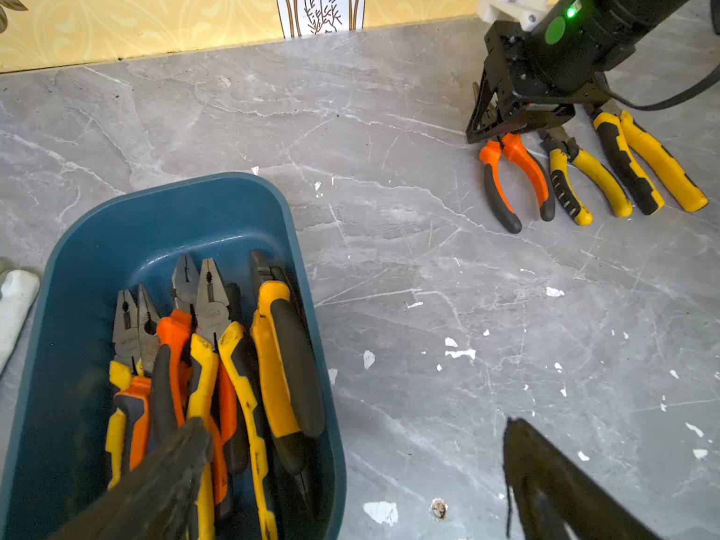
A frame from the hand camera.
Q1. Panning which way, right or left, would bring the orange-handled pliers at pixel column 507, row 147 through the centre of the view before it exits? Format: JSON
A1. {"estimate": "right"}

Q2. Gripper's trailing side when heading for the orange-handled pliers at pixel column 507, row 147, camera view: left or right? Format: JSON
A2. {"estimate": "left"}

